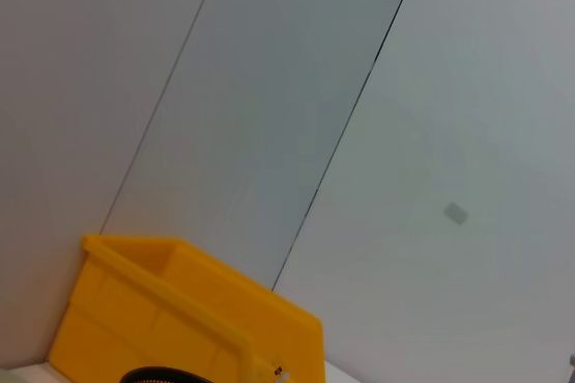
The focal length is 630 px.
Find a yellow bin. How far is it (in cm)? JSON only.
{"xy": [155, 302], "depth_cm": 51.0}
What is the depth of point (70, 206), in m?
0.512
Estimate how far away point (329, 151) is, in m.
0.916
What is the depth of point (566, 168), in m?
0.830
